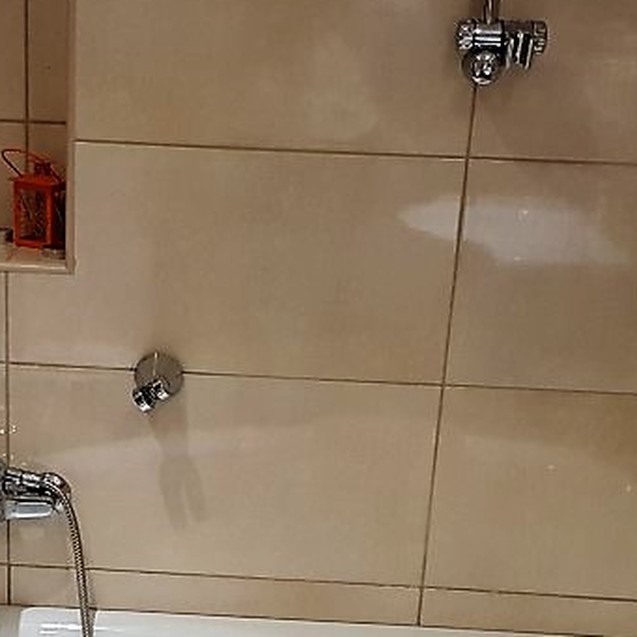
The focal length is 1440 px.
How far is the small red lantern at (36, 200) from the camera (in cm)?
201.4
